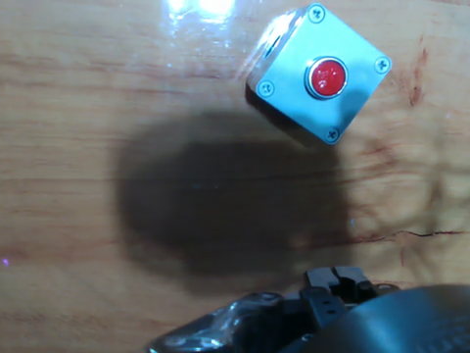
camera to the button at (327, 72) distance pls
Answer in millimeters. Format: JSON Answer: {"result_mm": 304}
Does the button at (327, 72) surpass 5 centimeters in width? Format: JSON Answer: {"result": false}
